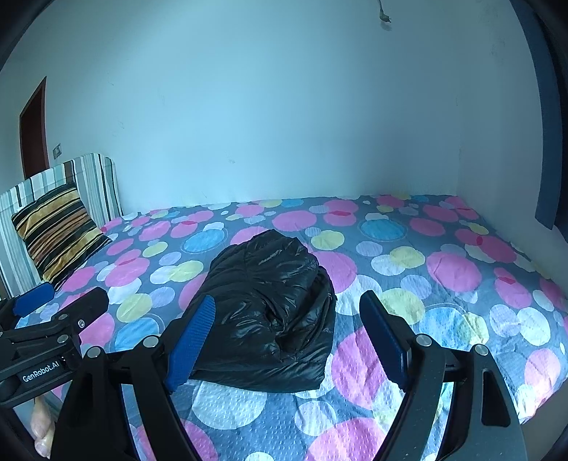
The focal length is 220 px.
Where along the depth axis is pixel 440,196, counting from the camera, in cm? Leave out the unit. 88.8
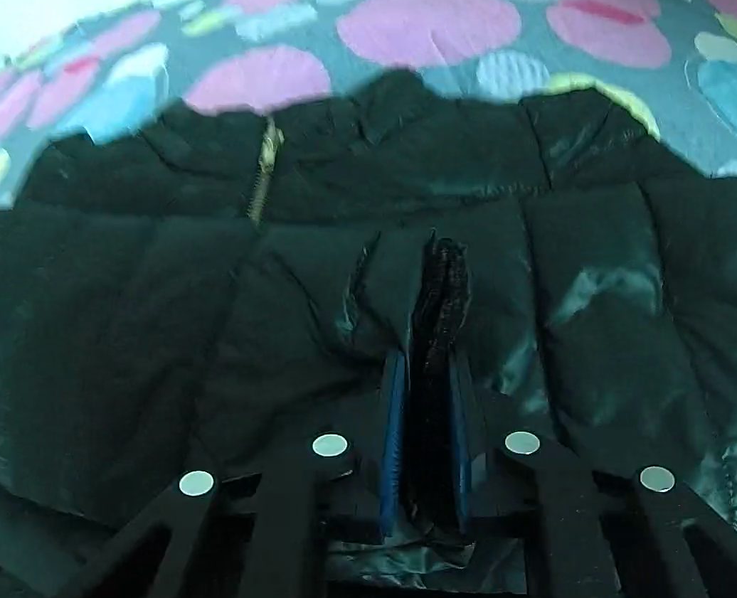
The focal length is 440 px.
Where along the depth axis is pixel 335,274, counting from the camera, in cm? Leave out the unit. 14.9
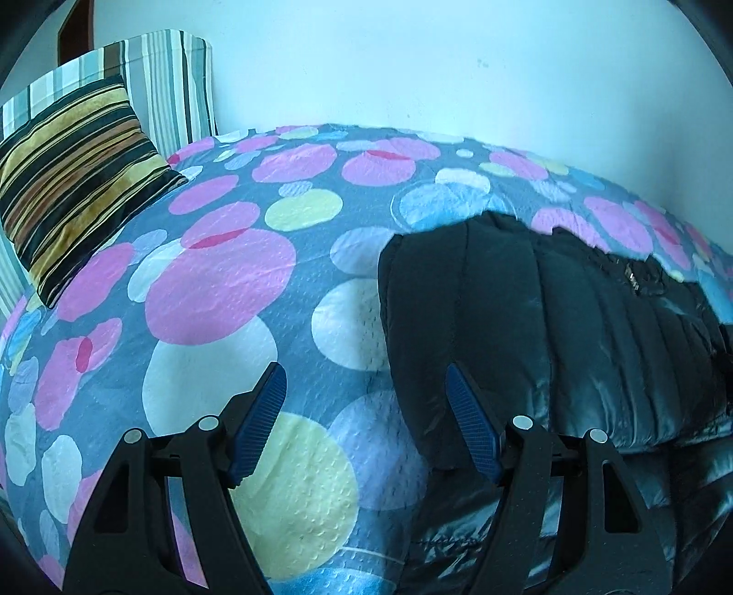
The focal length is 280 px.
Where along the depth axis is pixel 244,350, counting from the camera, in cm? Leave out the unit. 19.5
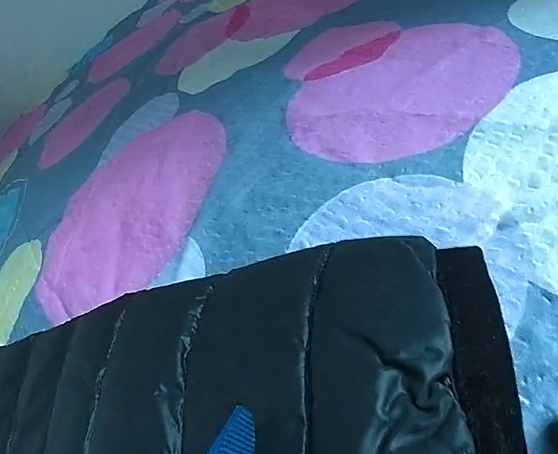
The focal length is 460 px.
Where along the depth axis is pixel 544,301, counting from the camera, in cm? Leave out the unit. 10.9
